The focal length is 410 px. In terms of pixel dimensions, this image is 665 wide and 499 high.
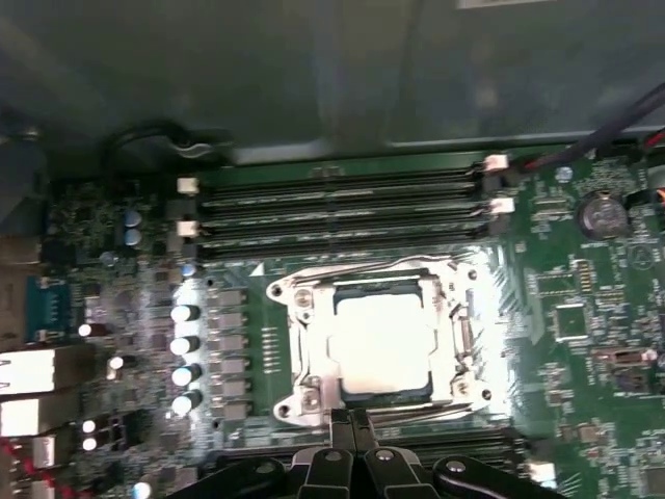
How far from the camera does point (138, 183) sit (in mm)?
206

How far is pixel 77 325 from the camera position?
0.643ft

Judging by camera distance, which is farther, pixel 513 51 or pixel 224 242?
pixel 224 242

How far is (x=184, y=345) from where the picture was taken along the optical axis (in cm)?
18.7

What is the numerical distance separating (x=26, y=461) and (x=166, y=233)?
0.373ft

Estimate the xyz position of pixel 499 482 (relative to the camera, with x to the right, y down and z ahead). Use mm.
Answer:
(39, 54, 96)

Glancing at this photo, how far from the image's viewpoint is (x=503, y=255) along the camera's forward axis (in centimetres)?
20.0

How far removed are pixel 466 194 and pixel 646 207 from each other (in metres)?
0.092

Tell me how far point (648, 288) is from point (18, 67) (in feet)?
0.884

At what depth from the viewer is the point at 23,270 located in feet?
0.608

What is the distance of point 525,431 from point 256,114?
18.4 centimetres

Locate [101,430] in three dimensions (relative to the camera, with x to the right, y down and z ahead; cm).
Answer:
(-10.3, 7.8, 18.0)

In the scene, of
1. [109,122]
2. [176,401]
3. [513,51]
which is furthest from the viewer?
[176,401]

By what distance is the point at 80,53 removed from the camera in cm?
12.0

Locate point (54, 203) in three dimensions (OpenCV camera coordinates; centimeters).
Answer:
(-13.9, -2.6, 20.4)

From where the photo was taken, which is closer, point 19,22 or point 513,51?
point 19,22

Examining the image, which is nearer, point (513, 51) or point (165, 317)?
point (513, 51)

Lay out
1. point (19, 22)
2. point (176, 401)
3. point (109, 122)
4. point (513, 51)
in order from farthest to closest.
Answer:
point (176, 401), point (109, 122), point (513, 51), point (19, 22)

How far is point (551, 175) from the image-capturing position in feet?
0.674

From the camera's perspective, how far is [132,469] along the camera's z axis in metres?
0.188

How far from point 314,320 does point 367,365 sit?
3.1 cm

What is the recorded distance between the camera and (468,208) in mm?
199

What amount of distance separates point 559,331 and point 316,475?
0.151 metres
